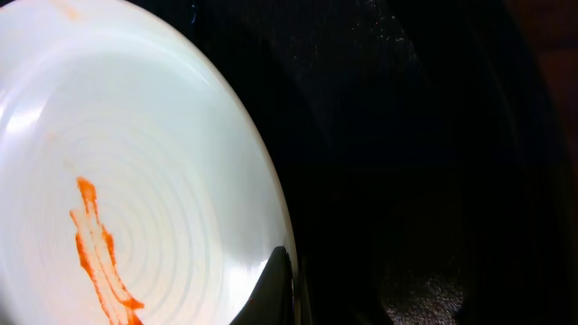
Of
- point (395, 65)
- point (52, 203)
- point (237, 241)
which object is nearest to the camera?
point (395, 65)

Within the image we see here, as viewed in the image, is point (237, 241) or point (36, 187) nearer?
point (237, 241)

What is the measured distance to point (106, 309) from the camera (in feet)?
0.433

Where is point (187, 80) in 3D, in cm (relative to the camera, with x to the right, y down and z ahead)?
(-3.6, -2.9, 10.7)

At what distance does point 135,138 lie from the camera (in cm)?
11.9

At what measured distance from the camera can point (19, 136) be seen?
5.46 inches

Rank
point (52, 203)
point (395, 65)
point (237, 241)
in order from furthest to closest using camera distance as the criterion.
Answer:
point (52, 203), point (237, 241), point (395, 65)

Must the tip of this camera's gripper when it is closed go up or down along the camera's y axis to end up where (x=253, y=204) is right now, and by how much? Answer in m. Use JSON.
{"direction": "up", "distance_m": 0.019}

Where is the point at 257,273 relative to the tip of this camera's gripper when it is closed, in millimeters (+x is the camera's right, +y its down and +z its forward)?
(-10, 6, 12)

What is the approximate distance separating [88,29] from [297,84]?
0.091 m

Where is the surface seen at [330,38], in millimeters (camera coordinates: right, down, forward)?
(14, -38, 90)

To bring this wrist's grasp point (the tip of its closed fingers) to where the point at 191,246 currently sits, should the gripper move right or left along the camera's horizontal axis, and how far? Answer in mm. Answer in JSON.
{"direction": "left", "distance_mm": 37}

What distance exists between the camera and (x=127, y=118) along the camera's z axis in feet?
0.390

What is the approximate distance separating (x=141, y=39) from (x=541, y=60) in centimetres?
12.9

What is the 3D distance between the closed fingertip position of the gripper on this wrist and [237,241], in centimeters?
2.3

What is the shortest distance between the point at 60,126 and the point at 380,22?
0.140 meters

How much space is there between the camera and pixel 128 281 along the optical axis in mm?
128

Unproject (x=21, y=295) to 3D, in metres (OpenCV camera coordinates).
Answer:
(-0.136, 0.069, 0.150)

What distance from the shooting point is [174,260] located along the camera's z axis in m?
0.119

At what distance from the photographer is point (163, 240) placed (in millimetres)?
120

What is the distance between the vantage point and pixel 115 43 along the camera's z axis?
0.378 ft

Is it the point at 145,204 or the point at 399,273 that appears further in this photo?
the point at 145,204

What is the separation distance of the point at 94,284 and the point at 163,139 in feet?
0.262

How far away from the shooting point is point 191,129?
0.110 metres

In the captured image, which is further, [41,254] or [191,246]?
[41,254]

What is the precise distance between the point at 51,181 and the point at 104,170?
34 millimetres
